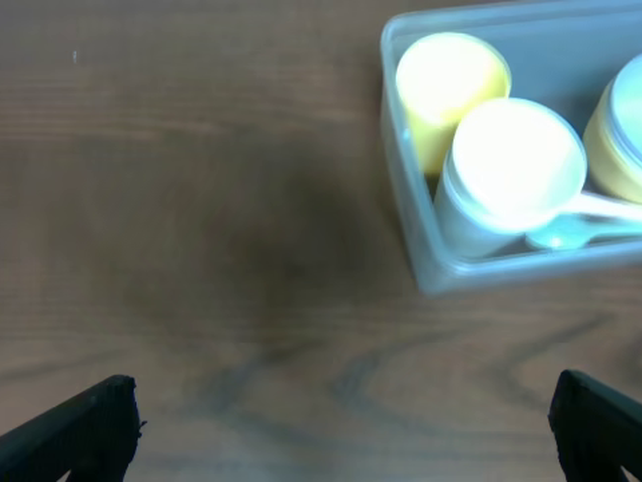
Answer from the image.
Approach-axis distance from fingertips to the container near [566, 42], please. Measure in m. 0.298 m
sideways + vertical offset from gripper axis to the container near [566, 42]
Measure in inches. Right by 7.0 in / up by 2.5 in
